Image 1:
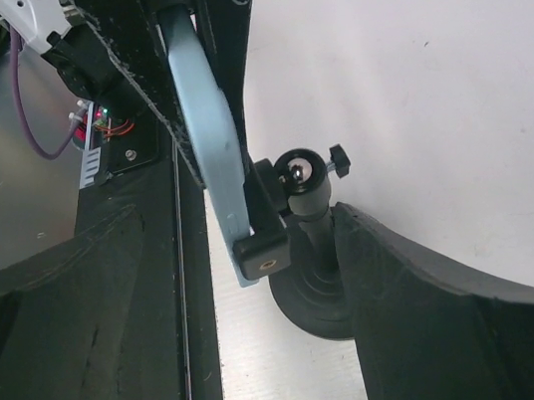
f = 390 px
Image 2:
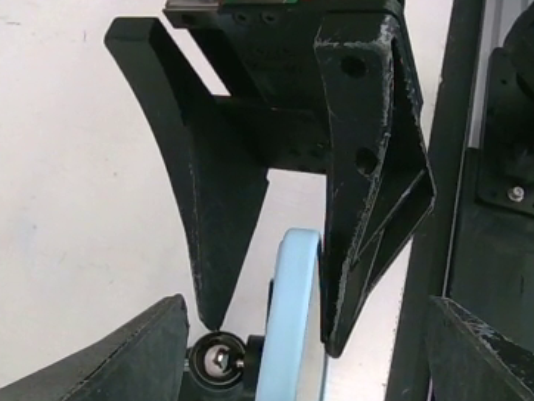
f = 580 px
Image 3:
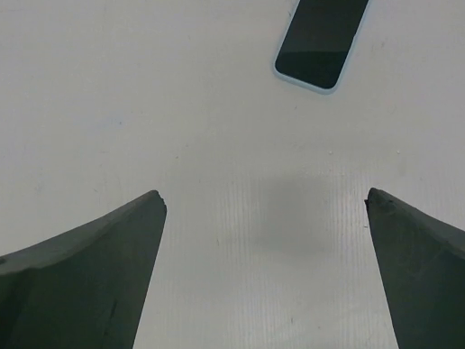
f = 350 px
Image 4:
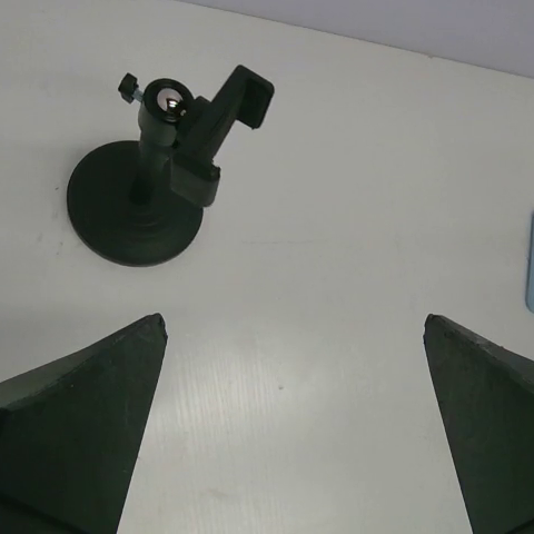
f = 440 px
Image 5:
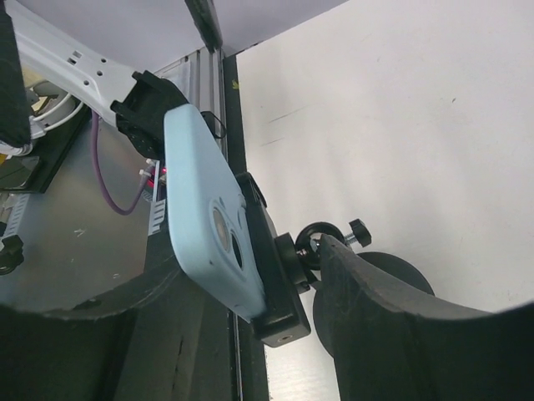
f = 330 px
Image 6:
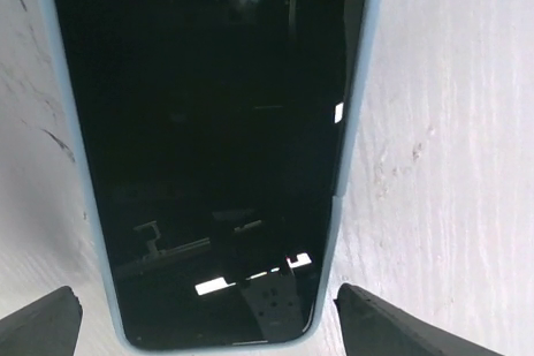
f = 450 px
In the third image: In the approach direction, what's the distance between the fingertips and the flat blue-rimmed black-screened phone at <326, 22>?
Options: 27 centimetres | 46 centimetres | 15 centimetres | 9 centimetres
27 centimetres
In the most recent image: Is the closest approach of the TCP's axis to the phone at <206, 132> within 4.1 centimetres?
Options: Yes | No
No
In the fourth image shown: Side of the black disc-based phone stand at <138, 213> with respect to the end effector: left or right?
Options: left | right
left
